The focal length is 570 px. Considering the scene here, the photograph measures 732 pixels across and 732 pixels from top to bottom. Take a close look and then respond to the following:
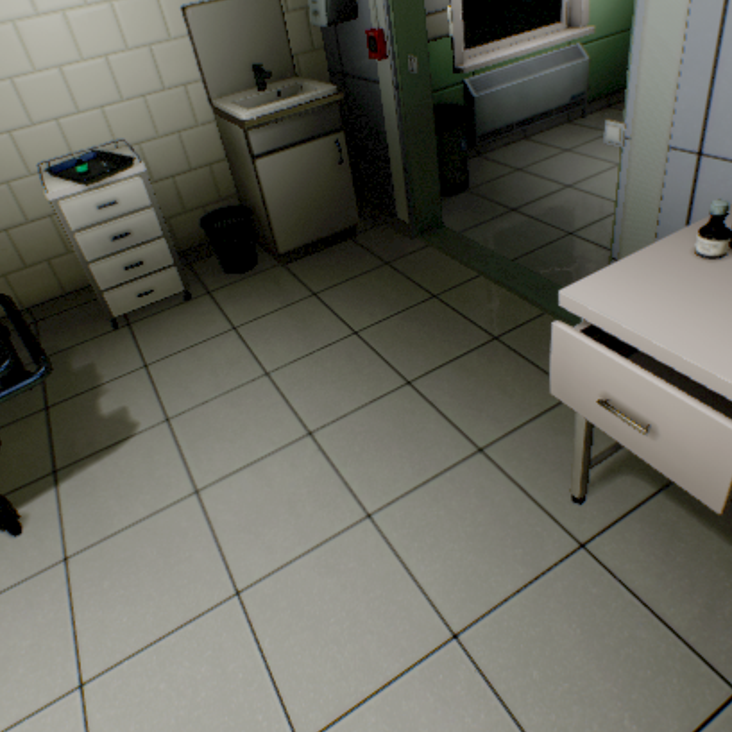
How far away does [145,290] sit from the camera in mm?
3284

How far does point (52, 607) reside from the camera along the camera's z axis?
6.58ft

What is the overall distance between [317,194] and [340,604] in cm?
242

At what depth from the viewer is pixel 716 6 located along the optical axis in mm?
1523

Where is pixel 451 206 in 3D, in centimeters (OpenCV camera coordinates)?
(60, -113, 395)

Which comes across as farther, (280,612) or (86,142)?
(86,142)

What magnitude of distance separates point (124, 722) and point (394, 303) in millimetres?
2125

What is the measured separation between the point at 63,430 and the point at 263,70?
7.55 ft

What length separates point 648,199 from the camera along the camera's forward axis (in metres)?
2.00

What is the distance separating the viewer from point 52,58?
2.91m

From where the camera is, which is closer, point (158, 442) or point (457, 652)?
point (457, 652)

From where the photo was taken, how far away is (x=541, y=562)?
6.12 feet

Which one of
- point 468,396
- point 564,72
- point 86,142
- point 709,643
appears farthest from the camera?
point 564,72

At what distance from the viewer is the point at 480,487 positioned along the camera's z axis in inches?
83.2

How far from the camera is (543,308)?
9.34 ft

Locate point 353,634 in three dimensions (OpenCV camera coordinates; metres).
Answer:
(-0.04, 0.79, 1.78)

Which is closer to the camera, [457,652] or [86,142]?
[457,652]

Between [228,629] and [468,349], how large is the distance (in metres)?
1.54

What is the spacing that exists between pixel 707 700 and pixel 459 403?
1.24 m

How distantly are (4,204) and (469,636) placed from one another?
10.6ft

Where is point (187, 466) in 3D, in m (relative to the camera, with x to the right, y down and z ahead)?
(-0.74, 0.40, 2.41)

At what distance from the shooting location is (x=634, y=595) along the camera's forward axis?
5.73 ft

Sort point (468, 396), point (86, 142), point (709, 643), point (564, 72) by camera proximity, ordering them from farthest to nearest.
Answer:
point (564, 72) → point (86, 142) → point (468, 396) → point (709, 643)
